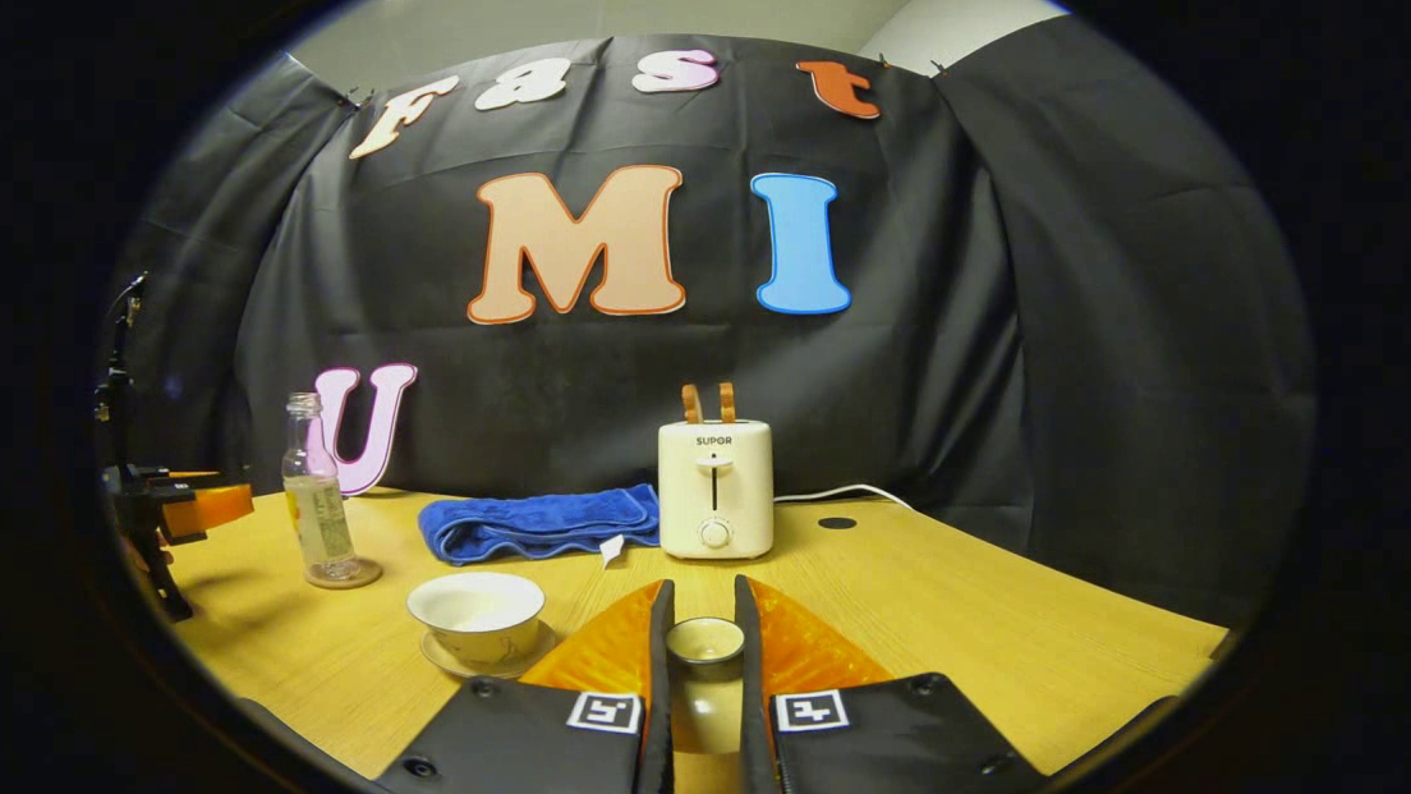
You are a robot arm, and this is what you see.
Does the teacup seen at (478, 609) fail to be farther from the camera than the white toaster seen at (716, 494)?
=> yes
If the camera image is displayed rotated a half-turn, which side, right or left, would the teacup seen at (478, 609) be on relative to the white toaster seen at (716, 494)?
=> right
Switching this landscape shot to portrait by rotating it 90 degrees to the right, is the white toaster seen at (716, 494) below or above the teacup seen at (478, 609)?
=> below
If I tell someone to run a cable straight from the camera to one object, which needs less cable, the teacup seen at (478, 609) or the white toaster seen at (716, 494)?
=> the teacup
